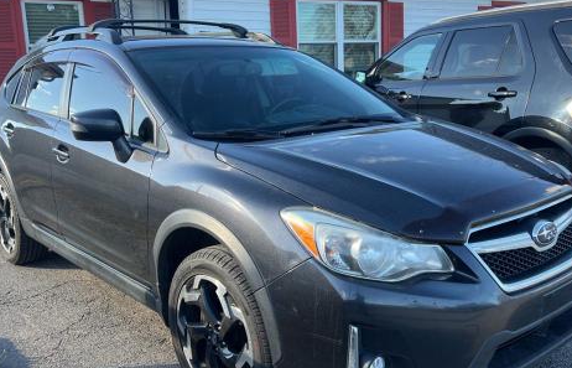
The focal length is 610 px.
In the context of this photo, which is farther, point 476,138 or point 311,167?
point 476,138

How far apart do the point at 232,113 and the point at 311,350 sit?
1493 mm

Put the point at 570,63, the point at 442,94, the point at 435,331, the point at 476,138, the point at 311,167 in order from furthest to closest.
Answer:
the point at 442,94 → the point at 570,63 → the point at 476,138 → the point at 311,167 → the point at 435,331

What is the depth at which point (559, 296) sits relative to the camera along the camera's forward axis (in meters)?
2.45

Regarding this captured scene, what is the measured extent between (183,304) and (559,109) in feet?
10.5

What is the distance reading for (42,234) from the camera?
14.1 ft

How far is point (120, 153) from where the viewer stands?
320 centimetres

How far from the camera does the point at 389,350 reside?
7.18 ft

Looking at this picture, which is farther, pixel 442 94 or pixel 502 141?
pixel 442 94

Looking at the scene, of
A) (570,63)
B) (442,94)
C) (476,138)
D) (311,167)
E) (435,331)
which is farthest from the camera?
(442,94)

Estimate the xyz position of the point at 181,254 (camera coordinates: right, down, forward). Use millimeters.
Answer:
(-518, 350, 3024)

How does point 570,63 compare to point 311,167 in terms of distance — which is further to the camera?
point 570,63

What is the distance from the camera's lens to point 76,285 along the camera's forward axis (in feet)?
14.9

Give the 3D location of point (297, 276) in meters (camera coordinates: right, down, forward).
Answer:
(0.04, 0.35, 2.26)

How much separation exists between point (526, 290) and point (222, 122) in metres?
1.71

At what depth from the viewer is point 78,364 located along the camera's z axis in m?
3.33

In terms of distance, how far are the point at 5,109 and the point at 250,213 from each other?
10.8ft

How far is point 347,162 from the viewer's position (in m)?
2.64

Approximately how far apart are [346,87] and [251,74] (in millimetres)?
664

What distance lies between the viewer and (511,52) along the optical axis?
16.5ft

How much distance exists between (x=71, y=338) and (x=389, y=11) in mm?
10397

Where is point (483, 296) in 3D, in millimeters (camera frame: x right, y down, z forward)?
(712, 406, 2186)

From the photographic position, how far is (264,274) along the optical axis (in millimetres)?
2372
